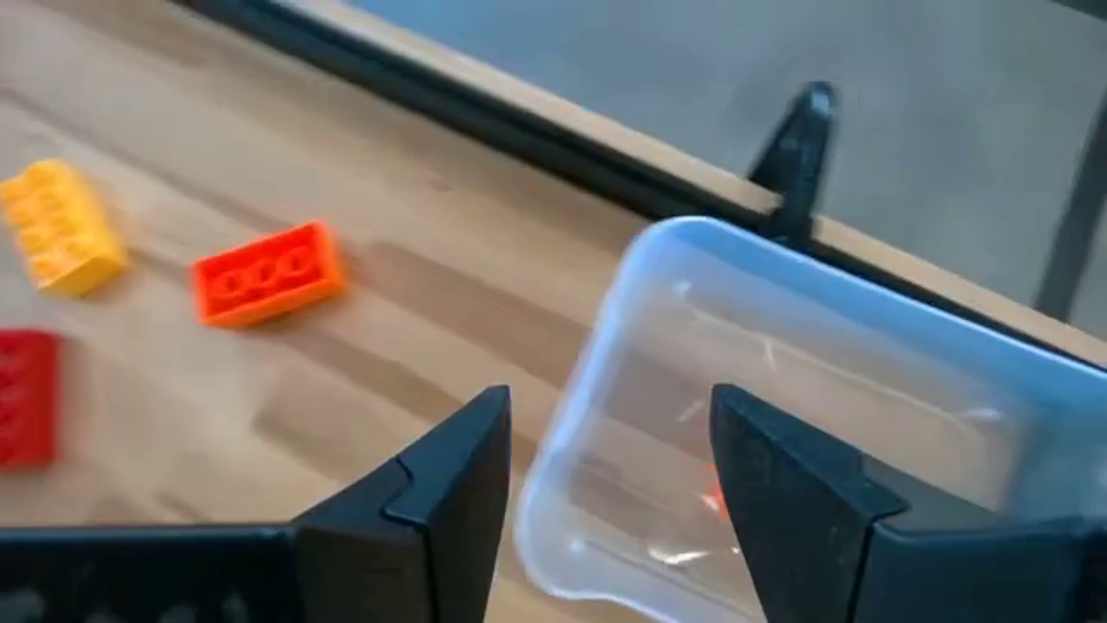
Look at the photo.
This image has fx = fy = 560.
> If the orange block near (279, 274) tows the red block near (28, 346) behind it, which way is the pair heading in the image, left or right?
Right.
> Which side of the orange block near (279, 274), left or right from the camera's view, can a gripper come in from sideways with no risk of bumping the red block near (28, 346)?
Right.
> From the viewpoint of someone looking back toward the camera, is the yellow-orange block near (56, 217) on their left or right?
Right.
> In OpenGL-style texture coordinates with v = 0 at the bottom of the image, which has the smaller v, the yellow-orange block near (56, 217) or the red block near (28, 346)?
The red block.
